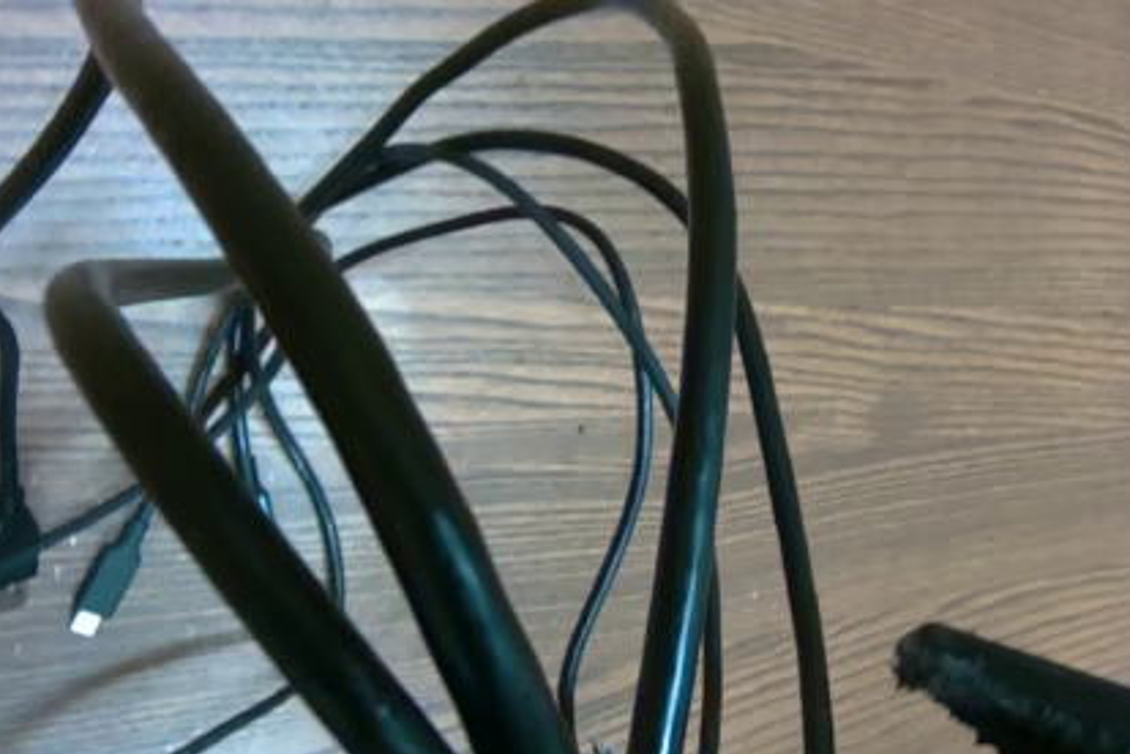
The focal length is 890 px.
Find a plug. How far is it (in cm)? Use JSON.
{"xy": [4, 536], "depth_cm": 27.9}
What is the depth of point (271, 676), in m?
0.33
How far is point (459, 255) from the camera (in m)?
0.35
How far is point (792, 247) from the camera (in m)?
0.43
